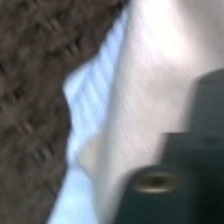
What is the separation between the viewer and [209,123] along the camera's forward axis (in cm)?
8.4

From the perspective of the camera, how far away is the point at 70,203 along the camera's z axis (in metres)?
0.161

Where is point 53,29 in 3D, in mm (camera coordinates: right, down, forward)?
(-20, -30, 178)

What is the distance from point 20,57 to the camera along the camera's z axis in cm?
17.7

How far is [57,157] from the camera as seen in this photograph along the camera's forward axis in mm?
171

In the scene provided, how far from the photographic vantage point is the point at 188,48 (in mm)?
119

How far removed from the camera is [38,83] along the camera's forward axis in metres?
0.175

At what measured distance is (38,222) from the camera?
169 millimetres

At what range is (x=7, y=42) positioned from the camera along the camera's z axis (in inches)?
7.01

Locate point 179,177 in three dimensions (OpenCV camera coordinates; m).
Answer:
(0.010, 0.010, 0.073)

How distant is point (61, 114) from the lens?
17.3cm
